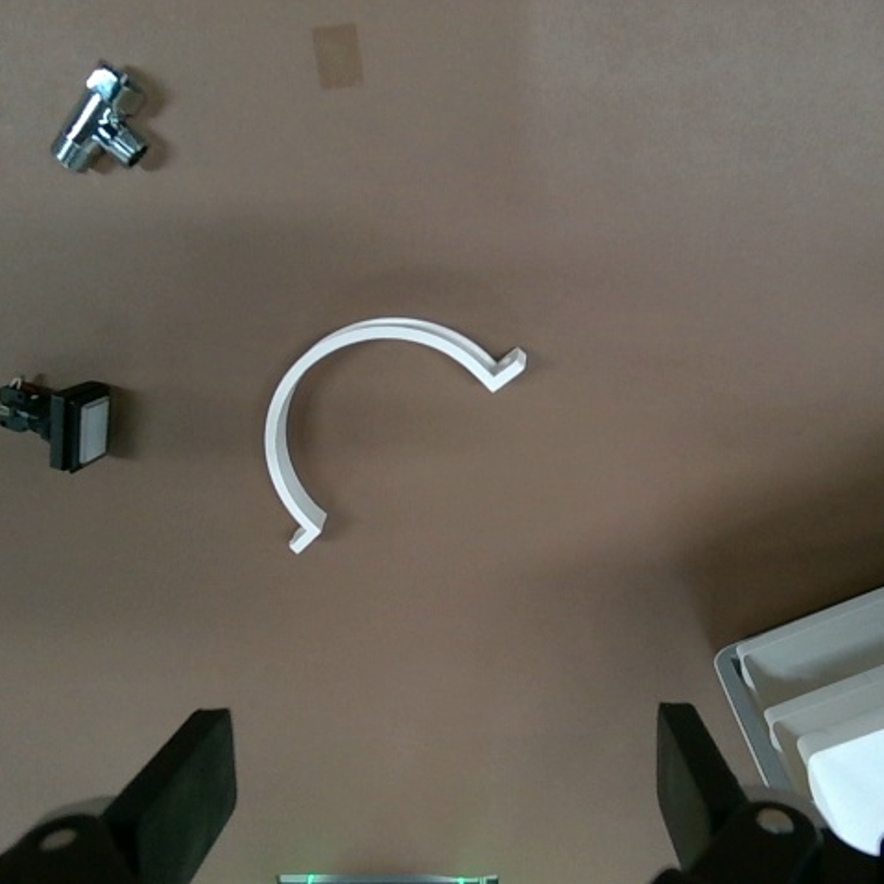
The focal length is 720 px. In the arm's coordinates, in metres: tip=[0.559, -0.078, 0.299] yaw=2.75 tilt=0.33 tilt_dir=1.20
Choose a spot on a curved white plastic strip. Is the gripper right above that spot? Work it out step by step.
Curved white plastic strip: at (429, 334)
Where the gripper would land: (470, 362)
Offset right in the image ~ -0.024 m
Offset up in the image ~ 0.016 m
Image right, in the arm's axes = (cos(yaw), sin(yaw)) = (cos(2.75), sin(2.75)) = (-0.924, 0.382)
Image up, in the arm's axes = (-sin(yaw), cos(yaw)) = (-0.382, -0.924)
Move = offset right * image right + offset up * image up = -0.024 * (-0.924, 0.382) + 0.016 * (-0.382, -0.924) = (0.016, -0.024) m
Target = tip + move = (0.559, -0.078) + (0.016, -0.024) = (0.575, -0.102) m
Distance to move = sqrt(0.016**2 + (-0.024)**2) = 0.029 m
Lined up (within 0.02 m)? 0.029 >= 0.02, so no
